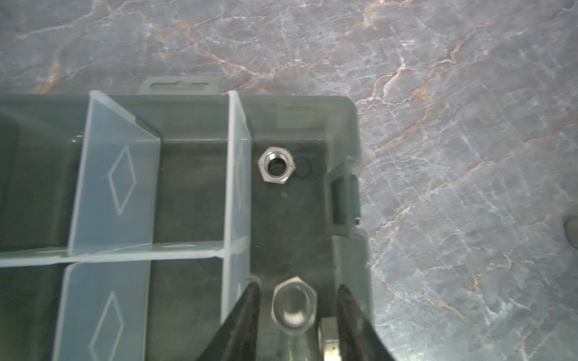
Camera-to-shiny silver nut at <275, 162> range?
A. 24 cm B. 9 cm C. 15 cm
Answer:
C. 15 cm
